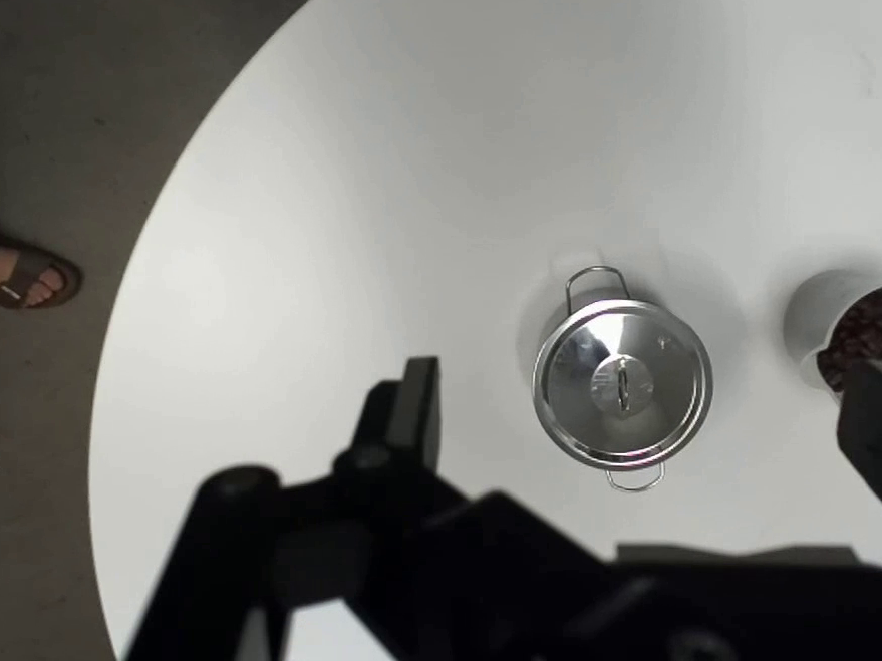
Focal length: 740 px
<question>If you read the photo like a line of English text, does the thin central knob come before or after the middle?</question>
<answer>after</answer>
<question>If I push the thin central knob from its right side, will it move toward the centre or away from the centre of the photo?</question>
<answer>toward the centre</answer>
